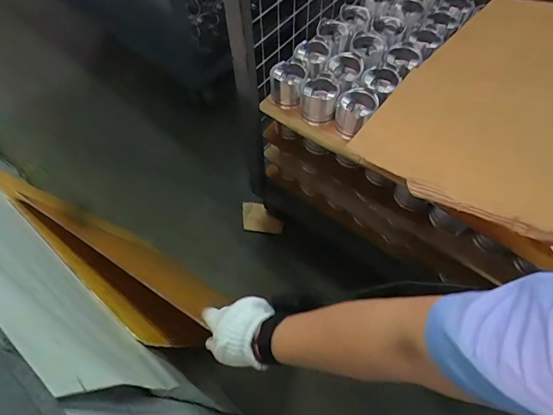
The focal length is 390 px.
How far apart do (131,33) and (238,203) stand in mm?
732

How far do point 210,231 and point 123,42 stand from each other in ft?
2.639

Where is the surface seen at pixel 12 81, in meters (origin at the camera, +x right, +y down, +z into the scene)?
(-1.071, -0.509, 1.563)

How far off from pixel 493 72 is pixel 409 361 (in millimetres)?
921

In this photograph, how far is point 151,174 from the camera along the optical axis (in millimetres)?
1448

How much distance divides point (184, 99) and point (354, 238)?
979 mm

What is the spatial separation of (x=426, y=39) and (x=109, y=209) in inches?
48.15

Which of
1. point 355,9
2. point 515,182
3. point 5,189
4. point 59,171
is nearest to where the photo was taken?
point 5,189

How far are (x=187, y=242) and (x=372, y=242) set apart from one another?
75.0 centimetres

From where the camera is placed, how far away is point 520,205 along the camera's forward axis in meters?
1.297

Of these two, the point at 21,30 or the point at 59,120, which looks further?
the point at 21,30

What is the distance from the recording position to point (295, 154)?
1.076 m

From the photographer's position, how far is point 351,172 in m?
0.972

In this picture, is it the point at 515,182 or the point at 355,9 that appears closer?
the point at 355,9

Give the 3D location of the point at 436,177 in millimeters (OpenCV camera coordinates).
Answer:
(543, -102, 1305)

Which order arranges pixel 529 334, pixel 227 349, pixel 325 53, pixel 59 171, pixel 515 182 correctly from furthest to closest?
1. pixel 59 171
2. pixel 515 182
3. pixel 325 53
4. pixel 227 349
5. pixel 529 334

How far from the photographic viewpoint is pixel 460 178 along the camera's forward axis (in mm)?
1298

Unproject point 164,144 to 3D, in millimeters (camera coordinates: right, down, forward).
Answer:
(-414, -235, 1425)

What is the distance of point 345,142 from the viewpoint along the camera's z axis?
916 mm

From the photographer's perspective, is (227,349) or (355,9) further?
(355,9)

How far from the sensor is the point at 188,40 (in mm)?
1288

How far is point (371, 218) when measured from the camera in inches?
40.26

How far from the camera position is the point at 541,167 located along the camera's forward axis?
3.893 feet
